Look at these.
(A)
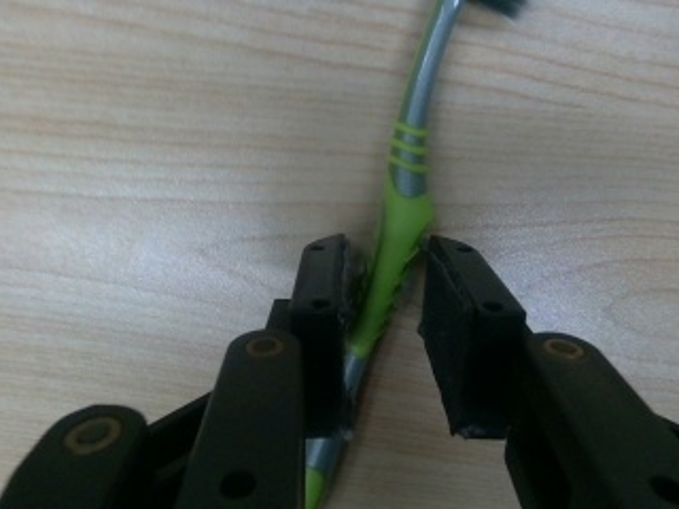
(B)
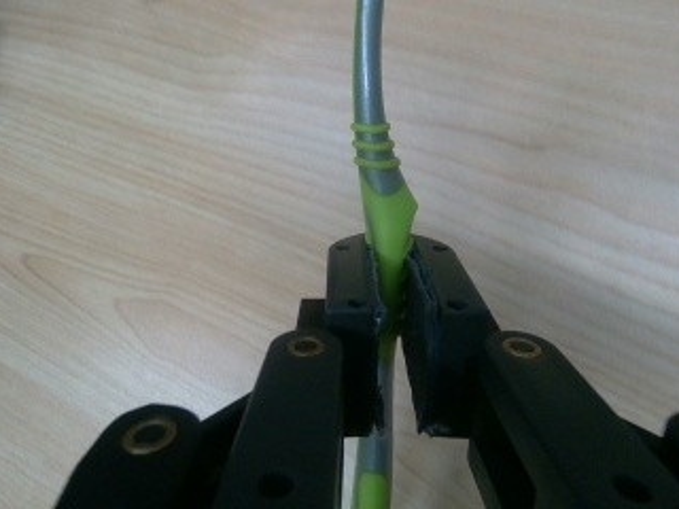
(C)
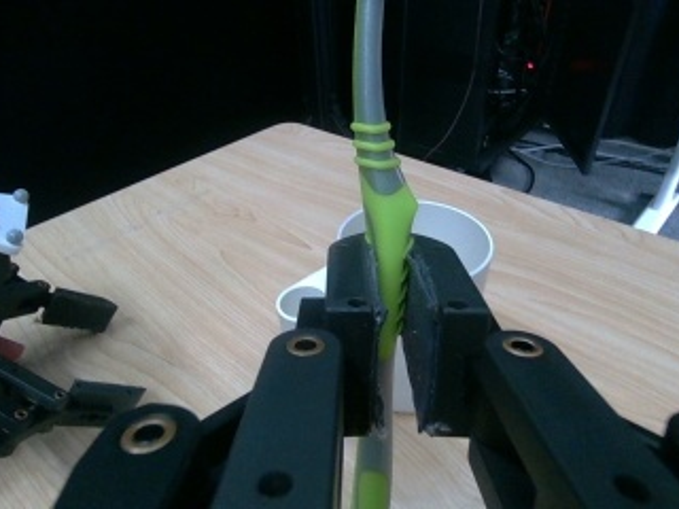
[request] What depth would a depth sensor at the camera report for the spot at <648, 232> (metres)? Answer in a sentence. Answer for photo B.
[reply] Measured from the camera, the spot at <648, 232> is 0.171 meters away.
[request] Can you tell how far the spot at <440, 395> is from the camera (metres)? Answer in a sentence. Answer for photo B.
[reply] The z-distance from the camera to the spot at <440, 395> is 0.079 meters.
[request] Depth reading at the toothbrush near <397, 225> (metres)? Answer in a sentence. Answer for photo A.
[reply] The toothbrush near <397, 225> is at a depth of 0.083 meters.
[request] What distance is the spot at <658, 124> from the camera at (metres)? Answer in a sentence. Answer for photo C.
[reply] Relative to the camera, the spot at <658, 124> sits at a depth of 1.862 meters.
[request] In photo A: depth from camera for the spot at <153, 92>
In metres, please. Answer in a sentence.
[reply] From the lens, the spot at <153, 92> is about 0.104 meters away.
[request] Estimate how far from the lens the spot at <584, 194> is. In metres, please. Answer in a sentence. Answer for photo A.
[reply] Along the camera's viewing axis, the spot at <584, 194> is 0.105 meters out.
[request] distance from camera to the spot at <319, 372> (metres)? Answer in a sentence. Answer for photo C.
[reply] The distance between the lens and the spot at <319, 372> is 0.065 meters.
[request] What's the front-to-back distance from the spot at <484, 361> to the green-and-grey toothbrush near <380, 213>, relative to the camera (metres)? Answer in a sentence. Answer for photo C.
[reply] Taking the spot at <484, 361> as the reference, the green-and-grey toothbrush near <380, 213> is farther away by 0.025 meters.
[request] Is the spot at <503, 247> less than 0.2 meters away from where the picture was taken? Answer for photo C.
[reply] No
